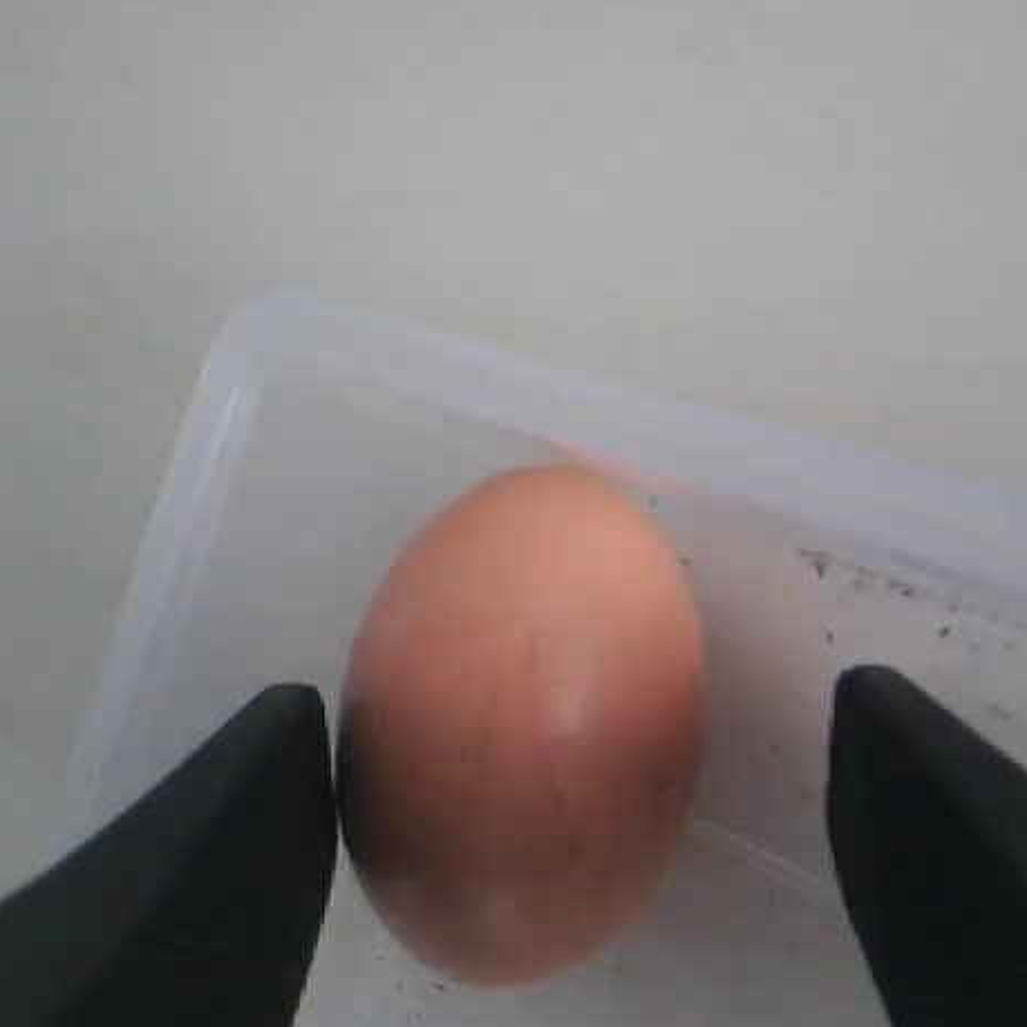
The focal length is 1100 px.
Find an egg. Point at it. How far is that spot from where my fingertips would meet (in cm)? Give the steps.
Where the fingertips would meet: pixel (578, 762), depth ~ 12.0 cm
Egg: pixel (520, 746), depth ~ 10.5 cm
Ahead = object depth - fingertip depth = 10.5 - 12.0 = -1.5 cm
Right of the fingertips ~ -0.6 cm
Down from the fingertips ~ -0.6 cm
Straight-line distance = sqrt(ahead**2 + right**2 + down**2) = sqrt((-1.5)**2 + (-0.6)**2 + (-0.6)**2) = 1.7 cm
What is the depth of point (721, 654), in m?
0.144
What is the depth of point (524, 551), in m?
0.112
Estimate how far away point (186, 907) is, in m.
0.080
